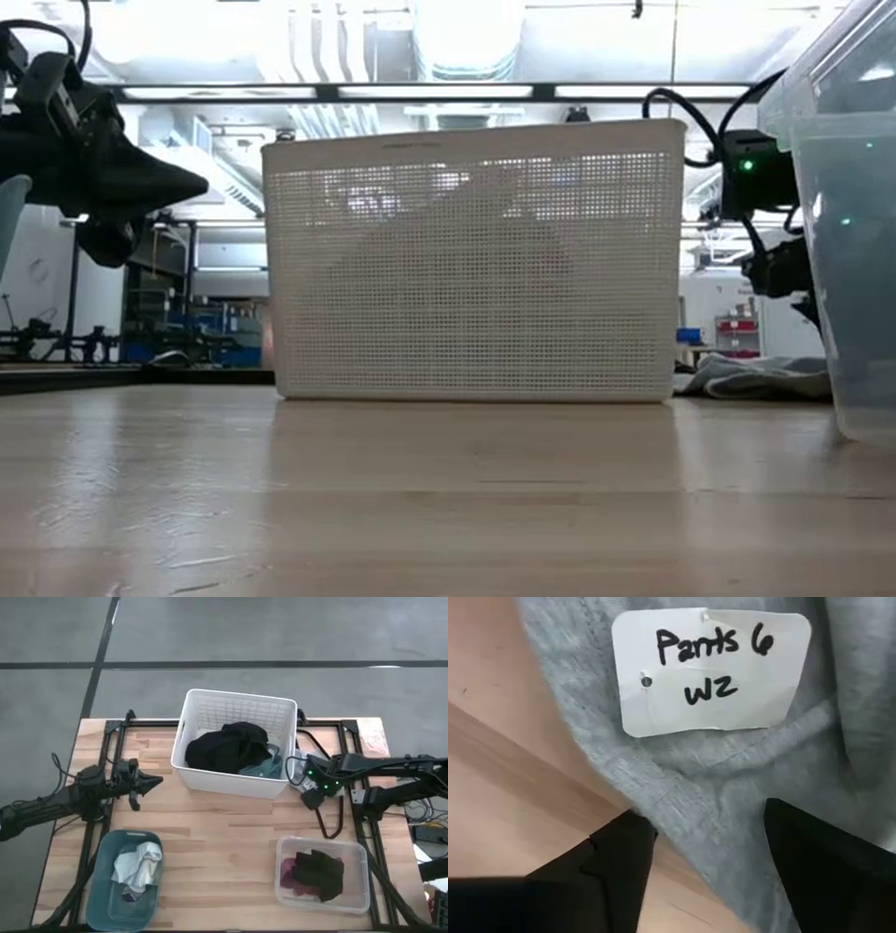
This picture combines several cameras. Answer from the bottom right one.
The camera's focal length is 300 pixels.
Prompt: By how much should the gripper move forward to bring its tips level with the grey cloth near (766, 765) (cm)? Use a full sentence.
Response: The remaining forward travel before the fingers are even with the grey cloth near (766, 765) is 0.6 cm.

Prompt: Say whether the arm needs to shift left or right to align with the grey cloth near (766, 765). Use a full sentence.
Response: For alignment with the grey cloth near (766, 765), the direction of travel is right.

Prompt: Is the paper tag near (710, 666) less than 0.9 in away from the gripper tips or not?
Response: no

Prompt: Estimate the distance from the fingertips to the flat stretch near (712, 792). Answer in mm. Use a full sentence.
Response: The distance from the fingertips to the flat stretch near (712, 792) is 9 mm.

